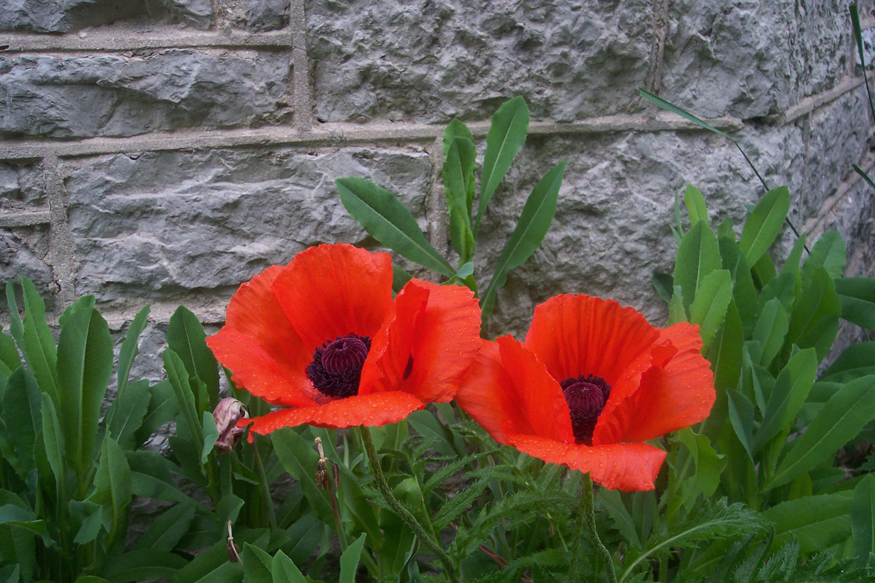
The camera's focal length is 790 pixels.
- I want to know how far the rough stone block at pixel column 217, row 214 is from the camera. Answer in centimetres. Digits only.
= 54.4
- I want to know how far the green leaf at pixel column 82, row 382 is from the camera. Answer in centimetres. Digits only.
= 44.5
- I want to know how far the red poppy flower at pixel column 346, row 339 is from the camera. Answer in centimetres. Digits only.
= 37.8
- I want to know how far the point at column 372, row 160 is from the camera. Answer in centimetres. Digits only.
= 56.2
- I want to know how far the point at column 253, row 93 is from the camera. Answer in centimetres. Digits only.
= 53.7
